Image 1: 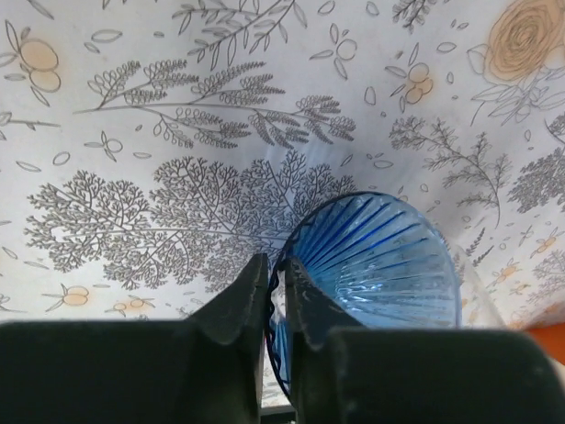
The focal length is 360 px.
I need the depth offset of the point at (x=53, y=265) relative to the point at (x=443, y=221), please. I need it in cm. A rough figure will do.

approximately -6 cm

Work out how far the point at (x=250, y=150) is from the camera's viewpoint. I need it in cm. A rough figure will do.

approximately 16 cm

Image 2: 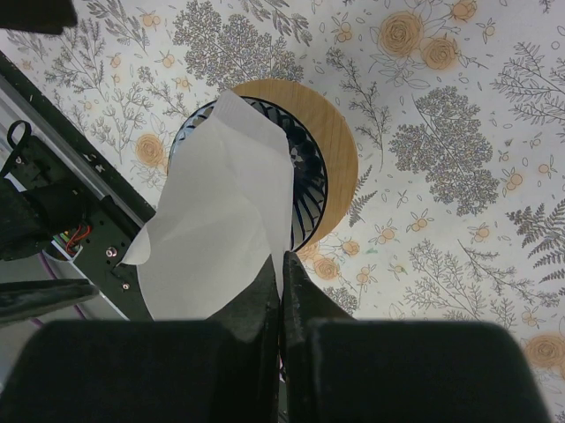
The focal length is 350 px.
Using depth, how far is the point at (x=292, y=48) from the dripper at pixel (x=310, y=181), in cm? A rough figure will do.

approximately 22 cm

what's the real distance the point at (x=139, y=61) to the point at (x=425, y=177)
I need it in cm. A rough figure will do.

approximately 34 cm

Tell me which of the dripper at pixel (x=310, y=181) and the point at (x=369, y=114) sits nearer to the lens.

the dripper at pixel (x=310, y=181)

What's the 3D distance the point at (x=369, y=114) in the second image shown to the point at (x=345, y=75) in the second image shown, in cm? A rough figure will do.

approximately 5 cm

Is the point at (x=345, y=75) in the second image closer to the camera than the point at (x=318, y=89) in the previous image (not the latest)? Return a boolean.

false

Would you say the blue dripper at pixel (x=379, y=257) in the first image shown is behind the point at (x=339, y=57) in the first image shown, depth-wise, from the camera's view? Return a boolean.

true

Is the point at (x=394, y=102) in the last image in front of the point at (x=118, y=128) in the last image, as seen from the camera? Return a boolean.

true

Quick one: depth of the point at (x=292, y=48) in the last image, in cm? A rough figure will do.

approximately 35 cm

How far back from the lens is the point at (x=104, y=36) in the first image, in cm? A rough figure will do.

approximately 11 cm

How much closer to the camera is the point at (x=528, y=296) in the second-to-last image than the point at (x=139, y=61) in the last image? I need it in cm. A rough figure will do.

6 cm

